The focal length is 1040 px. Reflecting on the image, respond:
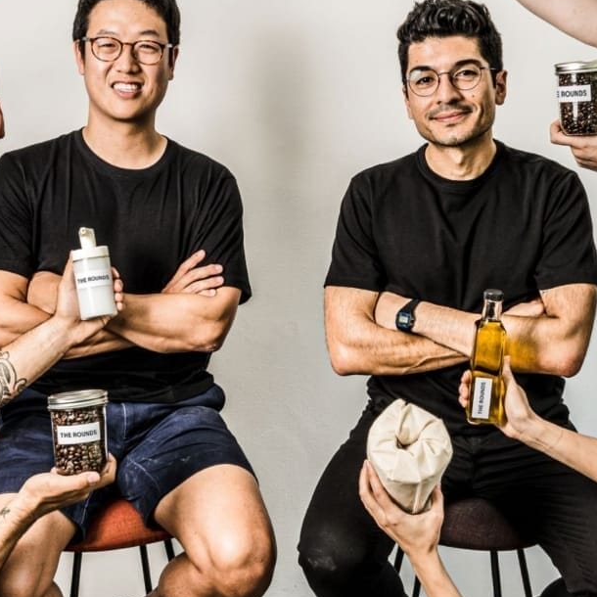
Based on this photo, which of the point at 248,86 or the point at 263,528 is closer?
the point at 263,528

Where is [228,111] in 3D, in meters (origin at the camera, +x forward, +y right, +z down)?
(2.70, -0.18, -0.49)

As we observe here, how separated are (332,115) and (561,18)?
2.74ft

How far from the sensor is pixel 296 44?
269cm

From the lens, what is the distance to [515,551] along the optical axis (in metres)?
2.84

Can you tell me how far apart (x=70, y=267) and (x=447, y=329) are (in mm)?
777

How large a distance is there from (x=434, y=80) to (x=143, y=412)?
3.19ft

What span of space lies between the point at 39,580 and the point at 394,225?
3.51 ft

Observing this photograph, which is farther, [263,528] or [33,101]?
[33,101]

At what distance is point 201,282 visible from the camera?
7.33ft

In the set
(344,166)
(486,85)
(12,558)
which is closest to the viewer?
(12,558)

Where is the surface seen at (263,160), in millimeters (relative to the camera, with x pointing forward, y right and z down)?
(2728, -91, -363)

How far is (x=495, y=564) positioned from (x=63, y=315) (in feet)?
3.34

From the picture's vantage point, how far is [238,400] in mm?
2796

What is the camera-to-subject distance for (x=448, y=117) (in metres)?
2.29

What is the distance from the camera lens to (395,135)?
271 centimetres

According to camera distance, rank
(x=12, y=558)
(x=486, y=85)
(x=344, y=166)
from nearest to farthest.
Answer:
(x=12, y=558) < (x=486, y=85) < (x=344, y=166)

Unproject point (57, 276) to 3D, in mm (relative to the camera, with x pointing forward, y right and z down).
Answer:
(2244, -523, -48)

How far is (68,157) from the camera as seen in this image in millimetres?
2354

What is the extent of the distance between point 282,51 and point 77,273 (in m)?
1.10

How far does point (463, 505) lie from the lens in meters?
2.11

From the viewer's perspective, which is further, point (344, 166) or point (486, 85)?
point (344, 166)

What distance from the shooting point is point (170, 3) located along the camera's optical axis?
2392mm
